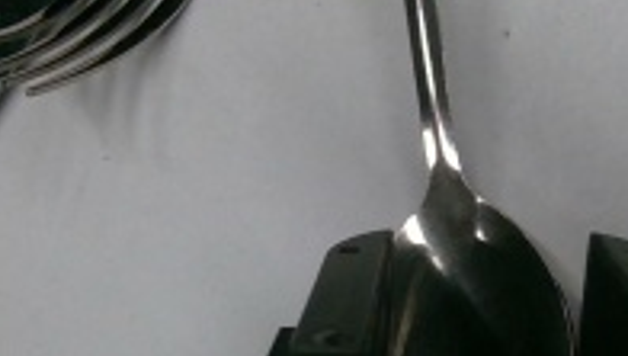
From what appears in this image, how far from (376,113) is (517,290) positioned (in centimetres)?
4.9

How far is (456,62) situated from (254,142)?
0.132 ft

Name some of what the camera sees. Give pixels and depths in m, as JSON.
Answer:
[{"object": "steel spoon", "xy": [469, 347], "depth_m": 0.088}]

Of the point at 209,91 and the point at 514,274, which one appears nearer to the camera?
the point at 514,274

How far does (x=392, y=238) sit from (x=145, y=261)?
48mm

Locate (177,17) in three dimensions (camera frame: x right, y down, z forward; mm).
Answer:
(-26, -31, 146)

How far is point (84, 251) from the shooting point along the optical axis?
129mm

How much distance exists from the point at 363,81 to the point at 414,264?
4.8 cm

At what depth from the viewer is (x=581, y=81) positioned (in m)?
0.12

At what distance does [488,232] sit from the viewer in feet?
0.31

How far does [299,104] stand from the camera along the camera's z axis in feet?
0.43

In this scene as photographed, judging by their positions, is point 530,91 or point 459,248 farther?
point 530,91

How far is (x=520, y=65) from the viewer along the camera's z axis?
0.417ft

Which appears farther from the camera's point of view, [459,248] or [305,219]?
[305,219]

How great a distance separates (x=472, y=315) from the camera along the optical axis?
0.09m

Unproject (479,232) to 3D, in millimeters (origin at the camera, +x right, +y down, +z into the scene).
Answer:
(23, 8, 95)

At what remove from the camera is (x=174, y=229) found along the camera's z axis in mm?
127

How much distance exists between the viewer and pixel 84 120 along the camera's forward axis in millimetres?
140
